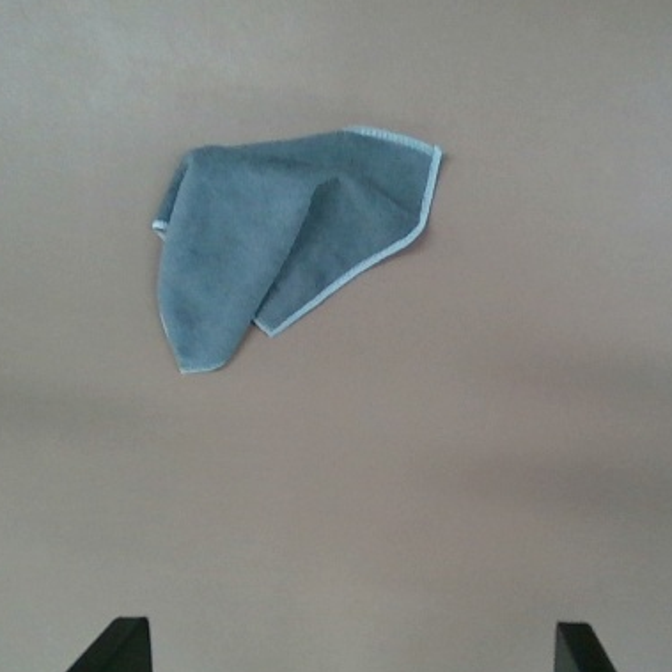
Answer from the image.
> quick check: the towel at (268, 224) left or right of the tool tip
left
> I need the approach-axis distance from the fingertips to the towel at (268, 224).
0.360 metres
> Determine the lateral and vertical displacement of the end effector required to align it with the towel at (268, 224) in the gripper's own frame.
0.086 metres left, then 0.138 metres up
